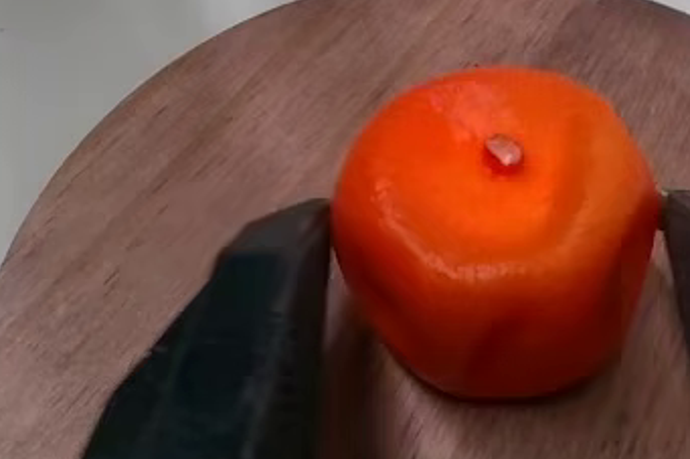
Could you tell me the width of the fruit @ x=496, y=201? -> That'd be about 3.8 centimetres.
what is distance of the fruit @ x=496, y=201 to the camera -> It's about 9.0 centimetres away.
